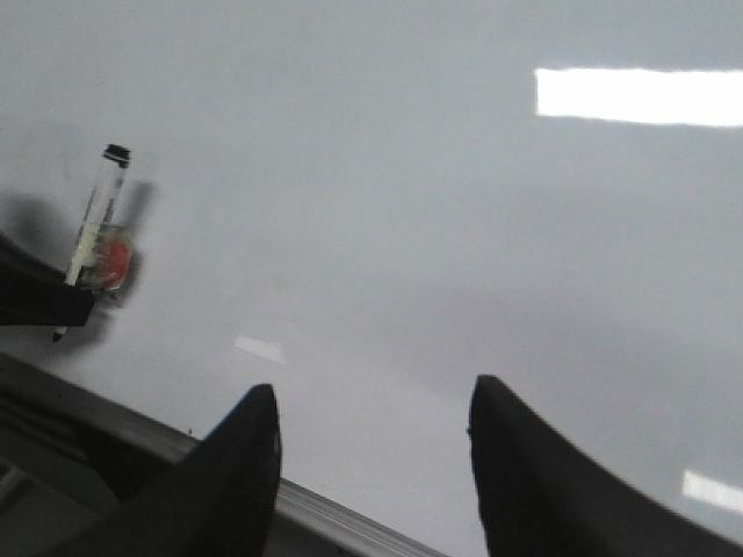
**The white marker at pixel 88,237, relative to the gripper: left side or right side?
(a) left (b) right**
a

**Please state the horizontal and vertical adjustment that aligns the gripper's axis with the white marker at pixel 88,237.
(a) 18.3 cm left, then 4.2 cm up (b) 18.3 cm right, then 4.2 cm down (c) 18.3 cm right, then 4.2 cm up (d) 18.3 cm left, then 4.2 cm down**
d

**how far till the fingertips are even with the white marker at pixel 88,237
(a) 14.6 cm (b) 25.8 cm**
b

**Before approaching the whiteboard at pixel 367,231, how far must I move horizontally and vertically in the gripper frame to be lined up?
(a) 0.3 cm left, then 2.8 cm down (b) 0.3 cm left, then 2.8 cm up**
a

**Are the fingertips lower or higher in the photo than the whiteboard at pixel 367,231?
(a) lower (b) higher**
a

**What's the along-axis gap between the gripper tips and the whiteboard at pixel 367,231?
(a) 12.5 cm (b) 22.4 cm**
b

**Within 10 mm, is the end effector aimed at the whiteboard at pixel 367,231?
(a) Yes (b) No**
b

